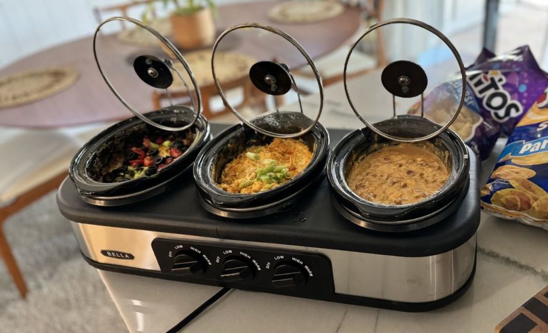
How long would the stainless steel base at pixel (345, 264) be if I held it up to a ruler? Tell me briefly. It measures roughly 0.544 m.
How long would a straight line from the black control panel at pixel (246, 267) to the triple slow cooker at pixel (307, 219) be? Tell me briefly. ~0.117 m
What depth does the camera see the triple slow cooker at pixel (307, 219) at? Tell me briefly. About 1.030 m.
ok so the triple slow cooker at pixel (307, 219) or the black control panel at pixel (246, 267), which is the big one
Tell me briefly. The triple slow cooker is bigger in reality.
